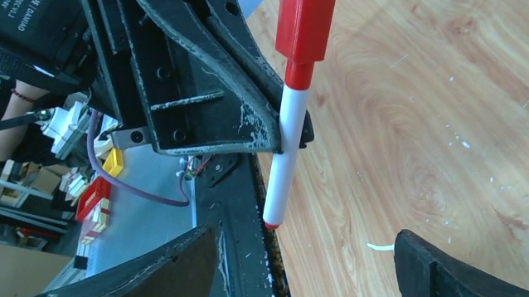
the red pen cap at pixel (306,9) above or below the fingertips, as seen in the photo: above
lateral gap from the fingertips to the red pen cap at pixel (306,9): 0.2 centimetres right
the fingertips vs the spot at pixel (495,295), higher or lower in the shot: higher
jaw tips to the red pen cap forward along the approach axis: 2.7 centimetres
